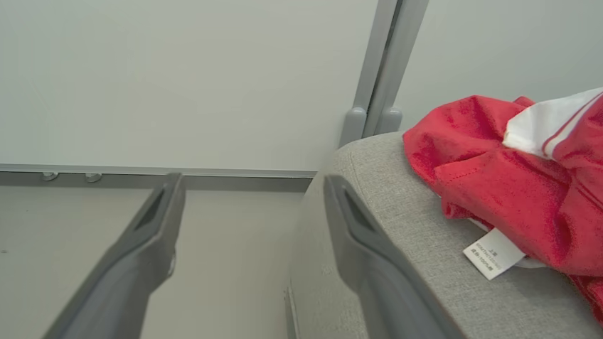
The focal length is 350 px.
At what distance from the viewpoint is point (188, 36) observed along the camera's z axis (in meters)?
0.549

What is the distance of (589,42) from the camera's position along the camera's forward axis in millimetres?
676

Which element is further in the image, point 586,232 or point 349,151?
point 349,151

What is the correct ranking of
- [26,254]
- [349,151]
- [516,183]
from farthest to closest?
[26,254], [349,151], [516,183]

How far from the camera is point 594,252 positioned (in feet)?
0.711

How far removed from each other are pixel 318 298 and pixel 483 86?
0.550 metres

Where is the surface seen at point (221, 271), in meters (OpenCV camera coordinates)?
(-0.145, 0.186, 0.630)

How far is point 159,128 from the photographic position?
2.120ft

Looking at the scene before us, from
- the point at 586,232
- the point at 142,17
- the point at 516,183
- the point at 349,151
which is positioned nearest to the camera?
the point at 586,232

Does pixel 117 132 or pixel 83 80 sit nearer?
pixel 83 80

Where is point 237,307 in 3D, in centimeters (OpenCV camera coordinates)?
(-10.7, 23.0, 58.1)

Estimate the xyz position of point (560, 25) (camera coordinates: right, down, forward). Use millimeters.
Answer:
(437, -245, 647)

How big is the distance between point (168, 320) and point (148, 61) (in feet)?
1.423

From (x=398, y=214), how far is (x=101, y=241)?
0.572 meters

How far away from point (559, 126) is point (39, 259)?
0.748m

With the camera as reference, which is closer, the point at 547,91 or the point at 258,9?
the point at 258,9

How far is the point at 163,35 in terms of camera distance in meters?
0.541

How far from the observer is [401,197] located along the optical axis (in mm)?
333

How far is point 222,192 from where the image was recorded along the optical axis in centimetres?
79.1

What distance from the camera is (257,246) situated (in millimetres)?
686

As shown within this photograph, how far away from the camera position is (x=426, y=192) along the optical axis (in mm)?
331

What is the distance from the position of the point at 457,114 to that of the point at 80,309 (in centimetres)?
35.7

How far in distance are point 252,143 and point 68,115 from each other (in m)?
0.360
